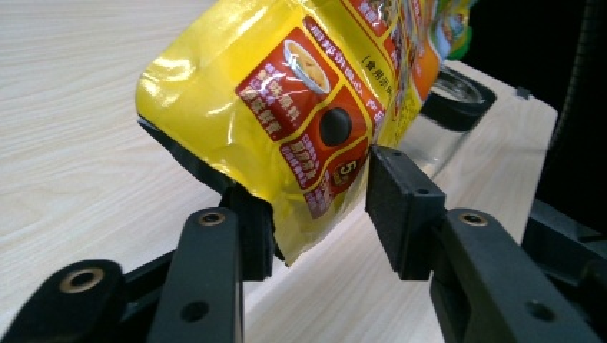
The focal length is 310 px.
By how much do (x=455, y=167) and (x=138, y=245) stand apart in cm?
28.3

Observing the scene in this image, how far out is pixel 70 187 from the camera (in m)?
0.190

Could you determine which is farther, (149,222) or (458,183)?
(458,183)

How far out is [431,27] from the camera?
0.151m

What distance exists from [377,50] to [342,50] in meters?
0.013

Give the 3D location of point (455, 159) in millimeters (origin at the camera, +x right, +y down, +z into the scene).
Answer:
(158, -13, 321)

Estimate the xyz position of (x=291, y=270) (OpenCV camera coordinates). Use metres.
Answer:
(-0.007, 0.059, 0.185)

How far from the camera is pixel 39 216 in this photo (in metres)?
0.173

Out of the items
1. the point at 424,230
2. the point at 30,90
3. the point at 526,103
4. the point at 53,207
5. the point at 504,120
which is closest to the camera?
the point at 424,230

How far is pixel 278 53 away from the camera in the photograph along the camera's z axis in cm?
8.6

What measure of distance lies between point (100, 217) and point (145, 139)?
75mm

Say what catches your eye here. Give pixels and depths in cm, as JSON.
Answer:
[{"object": "pouch", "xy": [357, 105], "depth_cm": 9.8}]

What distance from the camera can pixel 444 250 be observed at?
0.074 meters

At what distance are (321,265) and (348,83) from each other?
13.0 cm

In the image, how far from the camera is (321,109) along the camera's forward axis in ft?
0.301

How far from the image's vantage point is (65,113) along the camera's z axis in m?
0.234

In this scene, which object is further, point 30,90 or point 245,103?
point 30,90

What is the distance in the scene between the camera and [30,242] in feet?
0.530
